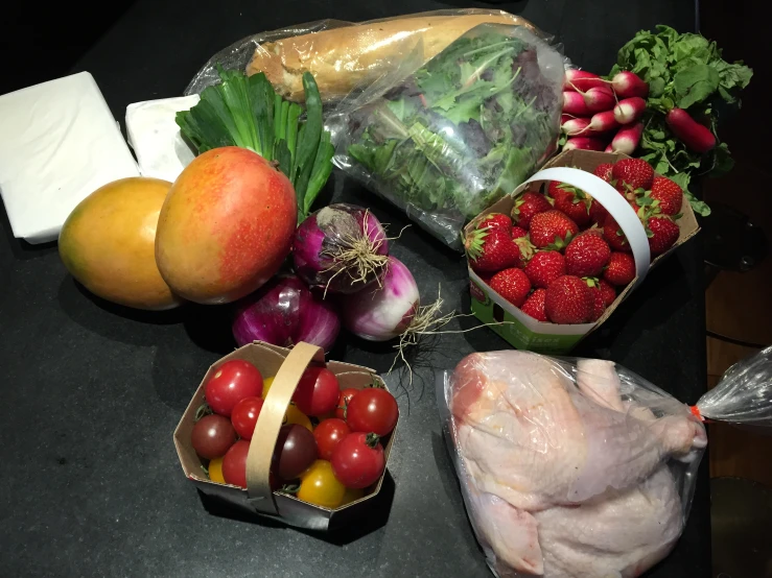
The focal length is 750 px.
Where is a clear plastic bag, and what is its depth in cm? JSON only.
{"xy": [345, 49], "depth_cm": 68.4}
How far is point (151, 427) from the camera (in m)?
0.56
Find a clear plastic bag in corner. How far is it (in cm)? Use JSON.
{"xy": [569, 463], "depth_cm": 48.2}
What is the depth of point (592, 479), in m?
0.48
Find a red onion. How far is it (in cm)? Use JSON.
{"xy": [286, 316], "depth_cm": 53.4}
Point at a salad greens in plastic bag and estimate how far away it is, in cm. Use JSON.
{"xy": [455, 126], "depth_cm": 59.6}
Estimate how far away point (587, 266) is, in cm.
54.9
